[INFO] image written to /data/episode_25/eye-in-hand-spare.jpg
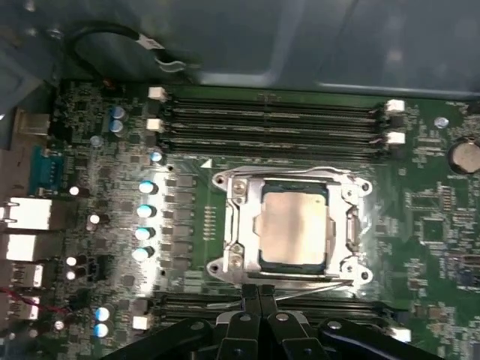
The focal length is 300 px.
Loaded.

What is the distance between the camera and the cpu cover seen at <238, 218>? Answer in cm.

18.5

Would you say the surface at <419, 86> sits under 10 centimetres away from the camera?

No

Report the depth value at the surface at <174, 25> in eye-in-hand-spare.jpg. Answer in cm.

14.6

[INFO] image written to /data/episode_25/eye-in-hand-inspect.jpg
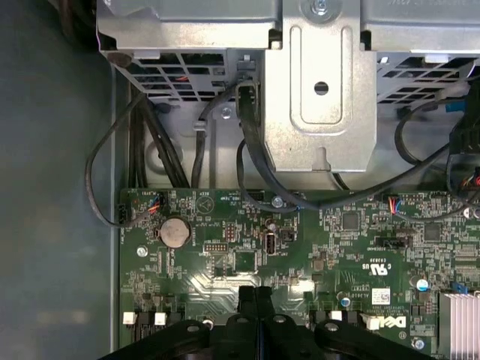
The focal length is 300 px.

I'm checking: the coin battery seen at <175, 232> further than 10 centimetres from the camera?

Yes

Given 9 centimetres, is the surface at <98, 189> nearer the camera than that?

No

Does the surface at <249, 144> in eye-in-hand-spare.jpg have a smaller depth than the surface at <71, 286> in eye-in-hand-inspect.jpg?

No

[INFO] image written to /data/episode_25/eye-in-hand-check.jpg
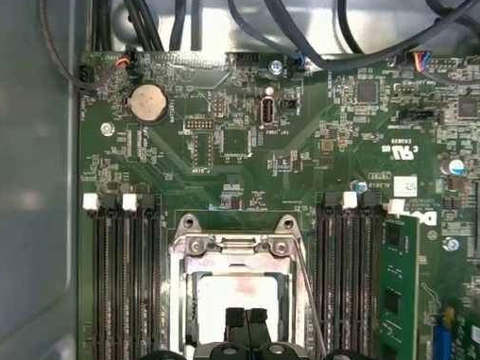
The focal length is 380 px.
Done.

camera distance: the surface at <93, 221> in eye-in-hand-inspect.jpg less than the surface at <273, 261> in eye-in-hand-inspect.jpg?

Yes

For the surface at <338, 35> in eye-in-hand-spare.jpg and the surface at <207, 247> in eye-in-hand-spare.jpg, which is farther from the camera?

surface at <207, 247> in eye-in-hand-spare.jpg

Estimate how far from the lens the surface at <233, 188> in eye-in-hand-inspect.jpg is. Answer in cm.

22.1

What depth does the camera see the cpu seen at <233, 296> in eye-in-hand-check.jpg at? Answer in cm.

20.3

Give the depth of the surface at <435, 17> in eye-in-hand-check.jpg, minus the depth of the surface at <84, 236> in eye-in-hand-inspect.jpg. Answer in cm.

6.2

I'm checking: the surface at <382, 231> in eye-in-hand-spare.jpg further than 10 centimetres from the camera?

Yes

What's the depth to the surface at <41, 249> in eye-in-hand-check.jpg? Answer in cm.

17.2

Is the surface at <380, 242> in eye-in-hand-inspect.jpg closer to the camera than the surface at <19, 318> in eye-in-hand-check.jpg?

No

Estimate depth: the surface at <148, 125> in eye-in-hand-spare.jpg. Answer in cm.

17.6

